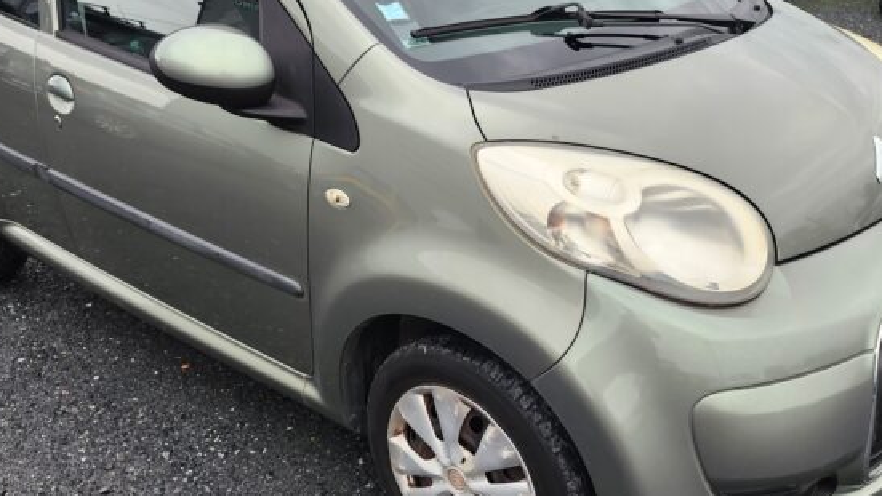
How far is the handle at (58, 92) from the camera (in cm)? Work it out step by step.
Opposite edges: (54, 73), (65, 115)
Actual span ≈ 10.8 cm
Apparent span = √((65 - 54)² + (115 - 73)²) = 43 px
Focal length ≈ 890 px
Depth = focal length × actual span / apparent span = 890 × 10.8 / 43 = 223.5 cm
